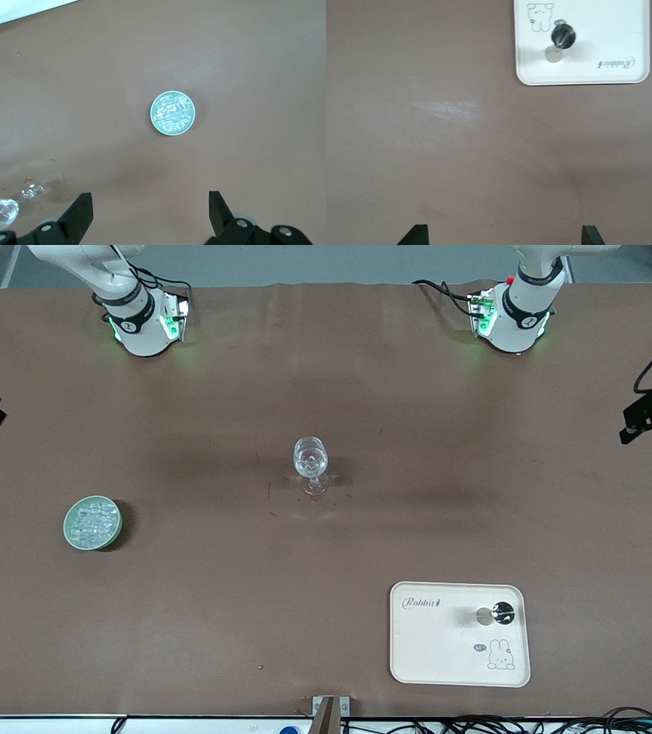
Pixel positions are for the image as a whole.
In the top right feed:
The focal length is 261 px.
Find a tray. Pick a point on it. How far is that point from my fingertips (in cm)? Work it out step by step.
Where the fingertips would meet: pixel (505, 241), depth ~ 16.4 cm
Tray: pixel (606, 19), depth ~ 59.3 cm
Forward = object depth - fingertip depth = 59.3 - 16.4 = 42.9 cm
Right of the fingertips ~ 20.6 cm
Down from the fingertips ~ -34.5 cm
Distance = sqrt(forward**2 + right**2 + down**2) = sqrt(42.9**2 + 20.6**2 + (-34.5)**2) = 58.8 cm
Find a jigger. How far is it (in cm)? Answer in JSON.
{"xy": [560, 37], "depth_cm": 47.7}
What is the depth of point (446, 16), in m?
0.576
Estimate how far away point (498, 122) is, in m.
0.599
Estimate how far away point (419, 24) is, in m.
0.575
